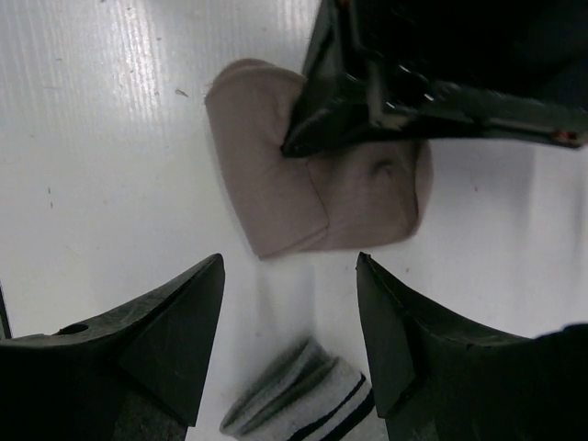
Does a band rising from the image's bottom edge touch the taupe sock at (360,197) before it touches the grey striped sock at (309,397)?
Answer: no
Plotting raw top-origin pixel (x, y) centers on a standard y-up chart, which point sits nearer the chart's top, the taupe sock at (360,197) or the grey striped sock at (309,397)?
Answer: the grey striped sock
